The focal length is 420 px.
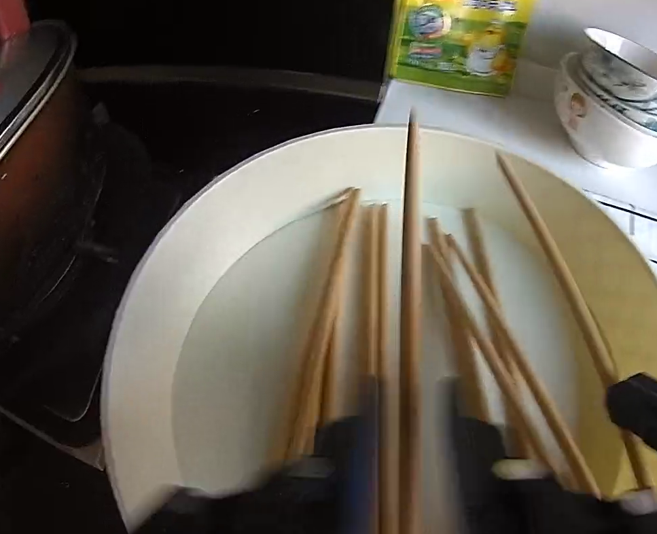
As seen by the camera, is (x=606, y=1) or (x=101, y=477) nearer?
(x=101, y=477)

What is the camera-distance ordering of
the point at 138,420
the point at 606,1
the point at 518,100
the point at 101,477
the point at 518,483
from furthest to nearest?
the point at 518,100 > the point at 606,1 > the point at 101,477 > the point at 138,420 > the point at 518,483

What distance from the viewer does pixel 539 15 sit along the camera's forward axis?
321mm

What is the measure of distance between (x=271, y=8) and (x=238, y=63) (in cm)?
7.6

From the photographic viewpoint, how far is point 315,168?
9.51 inches

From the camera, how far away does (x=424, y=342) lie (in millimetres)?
222

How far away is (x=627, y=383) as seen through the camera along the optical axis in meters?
0.120

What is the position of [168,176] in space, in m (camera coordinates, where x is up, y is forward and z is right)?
(0.073, 0.316, -0.132)

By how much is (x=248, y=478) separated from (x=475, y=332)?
14.7 cm

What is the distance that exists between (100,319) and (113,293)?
20 millimetres

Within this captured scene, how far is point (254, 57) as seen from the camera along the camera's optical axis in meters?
0.376

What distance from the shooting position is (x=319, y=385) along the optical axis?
0.206 meters

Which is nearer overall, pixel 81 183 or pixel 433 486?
pixel 433 486

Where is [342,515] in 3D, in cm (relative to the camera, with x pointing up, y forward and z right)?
(-4.9, 7.2, 0.1)

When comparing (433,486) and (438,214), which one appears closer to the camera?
(433,486)

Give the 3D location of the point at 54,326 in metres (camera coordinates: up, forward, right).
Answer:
(-0.034, 0.221, -0.177)

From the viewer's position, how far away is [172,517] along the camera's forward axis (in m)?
0.069

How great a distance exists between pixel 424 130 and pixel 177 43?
1.006 feet

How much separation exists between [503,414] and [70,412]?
0.266 metres

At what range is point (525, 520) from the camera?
0.193 feet

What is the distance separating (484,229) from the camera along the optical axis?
0.848ft

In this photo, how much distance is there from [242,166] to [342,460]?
16.9 cm

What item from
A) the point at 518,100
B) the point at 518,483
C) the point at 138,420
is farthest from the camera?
the point at 518,100
